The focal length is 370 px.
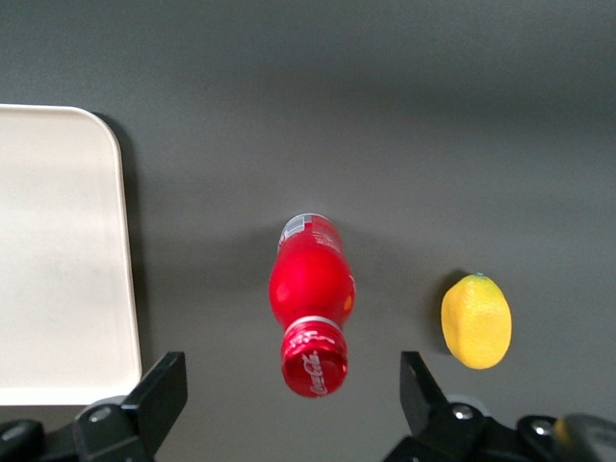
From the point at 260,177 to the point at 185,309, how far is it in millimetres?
136

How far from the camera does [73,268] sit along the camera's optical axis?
0.317m

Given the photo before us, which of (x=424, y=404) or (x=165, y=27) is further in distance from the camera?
(x=165, y=27)

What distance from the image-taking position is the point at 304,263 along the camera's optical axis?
0.648 feet

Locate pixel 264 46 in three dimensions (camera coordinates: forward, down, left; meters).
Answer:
(0.288, -0.144, 0.038)

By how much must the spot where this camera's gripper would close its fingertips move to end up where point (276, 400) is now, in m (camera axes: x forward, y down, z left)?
(0.200, 0.109, 0.024)

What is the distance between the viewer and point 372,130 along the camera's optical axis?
1.000 ft

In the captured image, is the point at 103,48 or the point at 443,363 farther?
the point at 443,363

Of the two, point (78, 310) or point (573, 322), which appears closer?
point (78, 310)

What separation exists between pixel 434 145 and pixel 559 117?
0.109 metres

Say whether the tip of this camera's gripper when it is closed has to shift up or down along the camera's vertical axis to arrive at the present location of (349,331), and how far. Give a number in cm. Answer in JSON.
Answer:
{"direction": "down", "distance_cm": 3.9}

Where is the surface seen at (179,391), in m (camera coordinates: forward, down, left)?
(0.137, 0.059, 0.049)

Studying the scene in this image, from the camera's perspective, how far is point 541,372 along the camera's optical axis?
0.362 m

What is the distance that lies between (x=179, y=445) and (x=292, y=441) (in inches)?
4.35

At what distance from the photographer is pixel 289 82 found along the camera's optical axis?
11.57 inches

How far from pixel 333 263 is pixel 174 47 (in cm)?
21.5

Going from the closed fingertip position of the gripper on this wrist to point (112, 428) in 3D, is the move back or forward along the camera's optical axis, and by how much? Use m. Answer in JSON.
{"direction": "back", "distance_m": 0.062}

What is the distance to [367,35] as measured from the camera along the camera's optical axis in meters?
0.289

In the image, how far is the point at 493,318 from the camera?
11.89 inches

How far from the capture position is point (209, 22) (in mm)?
282

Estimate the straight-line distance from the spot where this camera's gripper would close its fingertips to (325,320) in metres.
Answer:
0.025

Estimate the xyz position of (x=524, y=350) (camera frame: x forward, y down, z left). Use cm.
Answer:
(35.5, 11.5, -20.5)

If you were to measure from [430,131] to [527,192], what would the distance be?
103mm

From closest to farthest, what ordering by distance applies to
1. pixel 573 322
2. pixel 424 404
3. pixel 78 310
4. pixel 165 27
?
pixel 424 404 → pixel 165 27 → pixel 78 310 → pixel 573 322

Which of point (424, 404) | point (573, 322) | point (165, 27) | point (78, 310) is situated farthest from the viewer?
point (573, 322)

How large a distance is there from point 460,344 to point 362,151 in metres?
0.181

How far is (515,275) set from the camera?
1.107 ft
